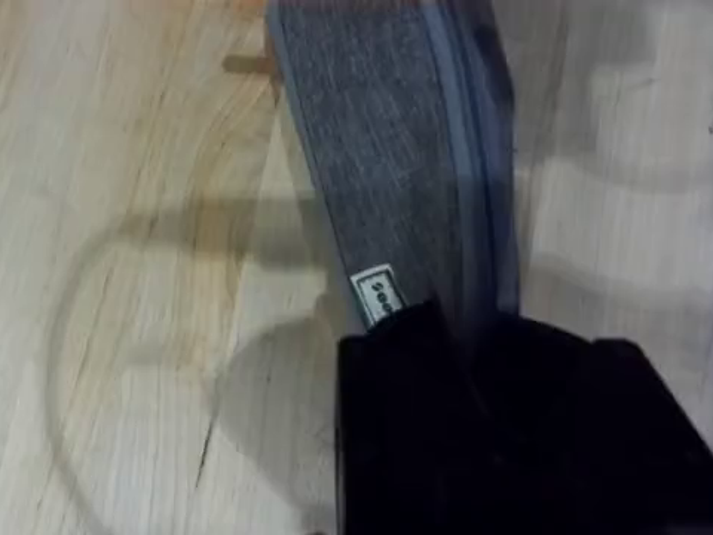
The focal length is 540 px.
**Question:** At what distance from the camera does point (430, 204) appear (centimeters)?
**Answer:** 19.5 centimeters

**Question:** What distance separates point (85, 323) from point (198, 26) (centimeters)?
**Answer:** 15.8 centimeters

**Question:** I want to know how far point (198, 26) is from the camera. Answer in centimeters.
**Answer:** 26.9 centimeters

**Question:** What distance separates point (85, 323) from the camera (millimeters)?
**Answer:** 252 millimeters

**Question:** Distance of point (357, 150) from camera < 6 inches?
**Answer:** no

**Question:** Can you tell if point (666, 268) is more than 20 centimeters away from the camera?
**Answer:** yes

